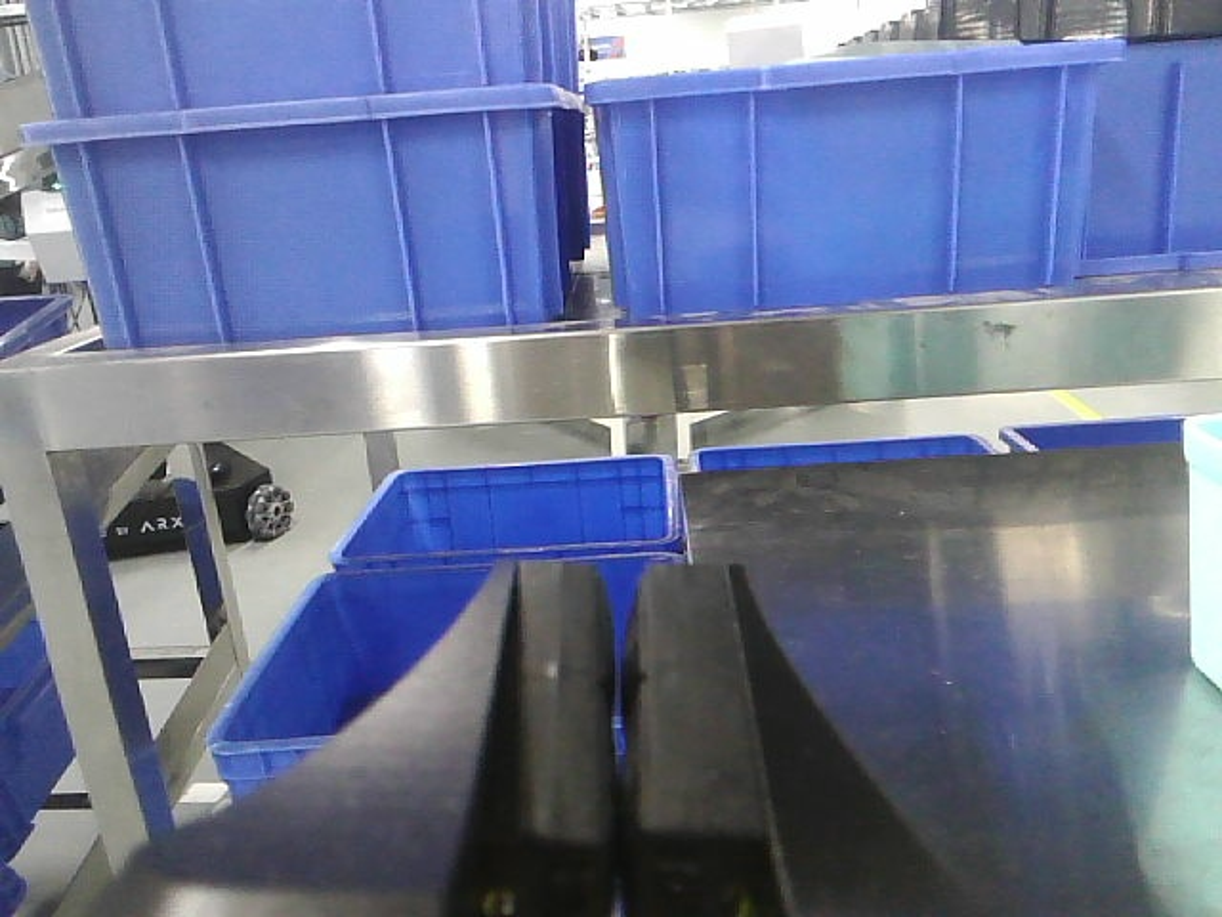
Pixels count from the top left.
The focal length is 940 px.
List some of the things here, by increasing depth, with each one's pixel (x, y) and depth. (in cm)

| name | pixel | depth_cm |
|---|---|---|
| stainless steel table | [999, 644] | 40.5 |
| blue plastic bin | [100, 56] | 60.1 |
| stainless steel table | [83, 425] | 61.5 |
| blue plastic bin | [430, 211] | 62.4 |
| blue plastic bin | [844, 180] | 62.9 |
| blue plastic bin | [1156, 201] | 73.0 |
| blue plastic bin | [352, 637] | 106.7 |
| blue plastic bin | [621, 505] | 139.8 |

